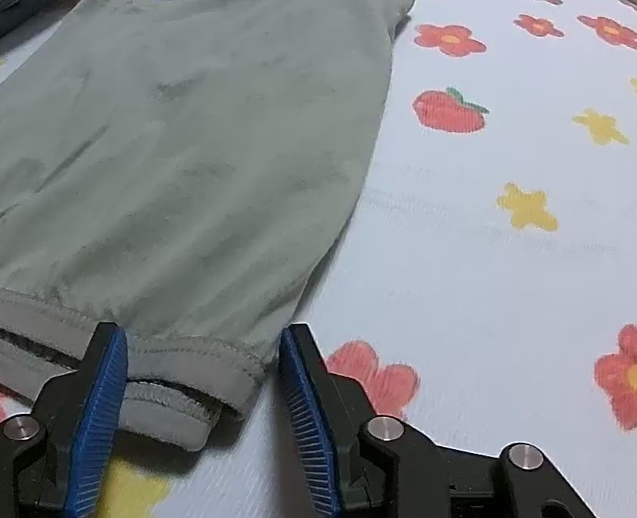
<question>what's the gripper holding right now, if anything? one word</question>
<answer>nothing</answer>
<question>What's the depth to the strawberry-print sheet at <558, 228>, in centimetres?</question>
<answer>About 16.8 cm.</answer>
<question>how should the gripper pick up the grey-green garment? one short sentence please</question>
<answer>pinch a fold of the fabric near the hem and lift it gently.</answer>
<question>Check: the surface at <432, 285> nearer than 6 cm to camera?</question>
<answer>Nope.</answer>
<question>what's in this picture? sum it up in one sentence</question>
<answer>a black gripper with blue pads is open over the hem of a grey-green garment lying on a white sheet printed with red fruit and red and yellow flowers.</answer>
